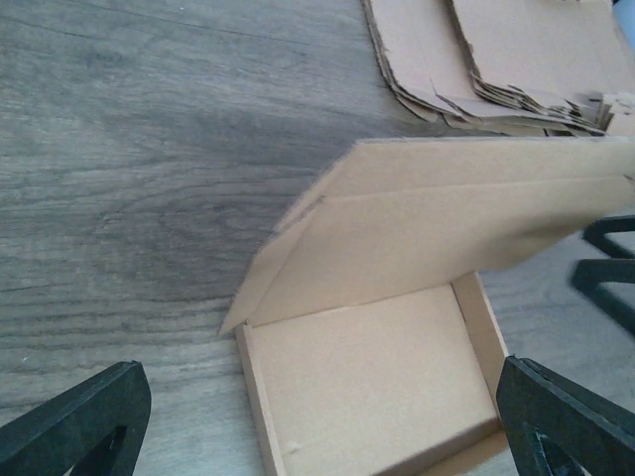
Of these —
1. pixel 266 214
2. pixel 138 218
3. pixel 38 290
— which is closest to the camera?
pixel 38 290

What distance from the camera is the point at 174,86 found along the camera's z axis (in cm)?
30.7

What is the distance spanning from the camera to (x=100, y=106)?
0.277 meters

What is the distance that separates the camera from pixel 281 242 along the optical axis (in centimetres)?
14.0

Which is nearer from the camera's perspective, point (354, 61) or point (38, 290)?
point (38, 290)

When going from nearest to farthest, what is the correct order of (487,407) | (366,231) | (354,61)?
1. (366,231)
2. (487,407)
3. (354,61)

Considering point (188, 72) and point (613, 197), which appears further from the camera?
point (188, 72)

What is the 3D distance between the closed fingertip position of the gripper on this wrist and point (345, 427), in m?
0.198

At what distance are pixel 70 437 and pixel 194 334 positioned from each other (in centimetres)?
19.0

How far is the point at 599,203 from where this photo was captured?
239mm

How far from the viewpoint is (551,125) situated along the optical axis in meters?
0.452

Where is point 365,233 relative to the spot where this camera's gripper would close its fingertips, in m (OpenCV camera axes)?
(0.018, -0.038, 0.073)

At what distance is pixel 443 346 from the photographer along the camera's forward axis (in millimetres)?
324

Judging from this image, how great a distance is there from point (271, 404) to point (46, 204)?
0.627ft

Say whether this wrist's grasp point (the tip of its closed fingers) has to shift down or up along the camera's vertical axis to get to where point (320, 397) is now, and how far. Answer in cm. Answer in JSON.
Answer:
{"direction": "down", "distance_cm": 7.3}

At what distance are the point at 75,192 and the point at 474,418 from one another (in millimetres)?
340

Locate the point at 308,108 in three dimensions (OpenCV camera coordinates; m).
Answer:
(-0.012, -0.121, 0.355)

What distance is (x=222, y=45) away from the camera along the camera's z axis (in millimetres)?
341

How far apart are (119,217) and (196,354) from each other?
0.104m

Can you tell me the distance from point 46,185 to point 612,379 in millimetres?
528

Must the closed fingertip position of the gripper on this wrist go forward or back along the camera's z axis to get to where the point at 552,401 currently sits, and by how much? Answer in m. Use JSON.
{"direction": "back", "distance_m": 0.022}

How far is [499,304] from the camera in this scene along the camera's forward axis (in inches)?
14.39

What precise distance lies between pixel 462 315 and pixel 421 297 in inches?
1.84

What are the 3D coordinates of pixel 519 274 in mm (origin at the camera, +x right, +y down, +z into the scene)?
(200, 33, 392)

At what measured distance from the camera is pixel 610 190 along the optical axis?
220mm

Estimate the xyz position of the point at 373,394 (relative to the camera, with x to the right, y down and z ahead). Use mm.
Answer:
(38, 112, 285)

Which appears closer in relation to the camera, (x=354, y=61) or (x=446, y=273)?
(x=446, y=273)
